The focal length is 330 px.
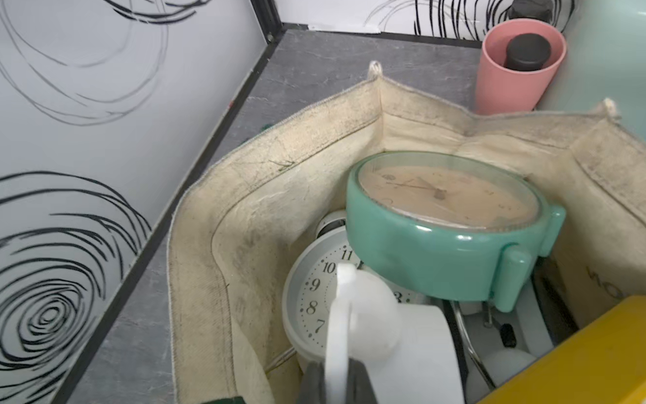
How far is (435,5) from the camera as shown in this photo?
49.7cm

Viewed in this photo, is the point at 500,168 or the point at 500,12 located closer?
the point at 500,168

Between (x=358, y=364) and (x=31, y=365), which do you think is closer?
(x=358, y=364)

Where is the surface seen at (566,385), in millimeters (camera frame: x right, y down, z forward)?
(104, 73, 139)

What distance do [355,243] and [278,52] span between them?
452mm

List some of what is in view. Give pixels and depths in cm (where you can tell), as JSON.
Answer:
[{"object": "white bell-topped alarm clock", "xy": [418, 373]}, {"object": "thin white handle", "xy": [340, 348], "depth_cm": 9.0}, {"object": "canvas bag", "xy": [225, 245], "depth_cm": 20.4}, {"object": "white-faced clock", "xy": [314, 307], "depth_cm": 24.0}, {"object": "mint-green round clock", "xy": [438, 245], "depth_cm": 16.7}]

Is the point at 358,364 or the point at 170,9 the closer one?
the point at 358,364

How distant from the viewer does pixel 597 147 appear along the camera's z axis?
16.0 cm

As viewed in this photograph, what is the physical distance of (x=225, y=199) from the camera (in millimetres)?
201

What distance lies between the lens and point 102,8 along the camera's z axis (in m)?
0.37

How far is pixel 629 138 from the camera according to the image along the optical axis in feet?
0.48

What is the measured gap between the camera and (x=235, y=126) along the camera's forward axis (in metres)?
0.50

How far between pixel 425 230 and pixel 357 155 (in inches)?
2.82

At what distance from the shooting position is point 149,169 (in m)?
0.48

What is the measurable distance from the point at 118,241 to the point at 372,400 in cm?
48.0

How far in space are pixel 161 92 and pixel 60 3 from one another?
141 mm

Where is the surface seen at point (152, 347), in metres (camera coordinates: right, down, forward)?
(-0.187, 0.149, 0.376)

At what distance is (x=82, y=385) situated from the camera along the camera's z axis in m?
0.37
